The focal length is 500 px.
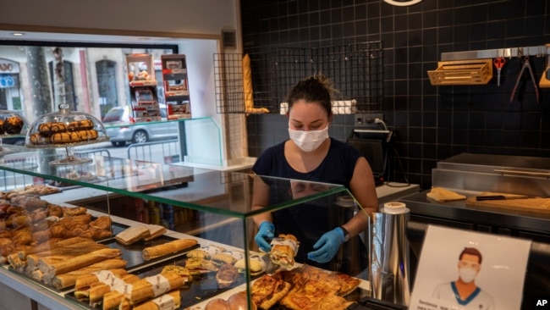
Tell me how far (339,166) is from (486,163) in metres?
1.40

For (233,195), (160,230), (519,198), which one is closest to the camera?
(233,195)

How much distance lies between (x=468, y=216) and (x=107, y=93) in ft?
10.5

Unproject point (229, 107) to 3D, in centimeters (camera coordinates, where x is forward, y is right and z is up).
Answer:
(463, -42, 44)

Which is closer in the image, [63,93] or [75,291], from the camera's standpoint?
[75,291]

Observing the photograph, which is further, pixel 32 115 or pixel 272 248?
pixel 32 115

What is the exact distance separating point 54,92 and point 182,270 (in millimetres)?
3091

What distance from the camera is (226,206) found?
1238mm

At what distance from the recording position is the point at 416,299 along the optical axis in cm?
92

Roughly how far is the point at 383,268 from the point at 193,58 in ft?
12.6

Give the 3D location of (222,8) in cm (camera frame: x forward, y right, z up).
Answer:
(453, -48, 132)

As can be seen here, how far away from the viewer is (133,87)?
420cm

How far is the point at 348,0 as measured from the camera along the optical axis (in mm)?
3869

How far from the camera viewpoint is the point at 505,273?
2.79ft

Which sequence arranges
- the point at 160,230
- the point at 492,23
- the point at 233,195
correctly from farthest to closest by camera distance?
the point at 492,23
the point at 160,230
the point at 233,195

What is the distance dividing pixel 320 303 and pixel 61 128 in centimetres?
144

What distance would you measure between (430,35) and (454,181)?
1.05 m

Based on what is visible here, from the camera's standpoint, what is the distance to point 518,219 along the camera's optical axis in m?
2.47

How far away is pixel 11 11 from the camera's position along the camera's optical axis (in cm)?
333

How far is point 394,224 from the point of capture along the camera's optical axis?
121 centimetres

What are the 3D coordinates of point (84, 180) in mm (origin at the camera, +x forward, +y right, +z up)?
(1756, -671, -91)

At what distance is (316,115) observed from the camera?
6.51 feet
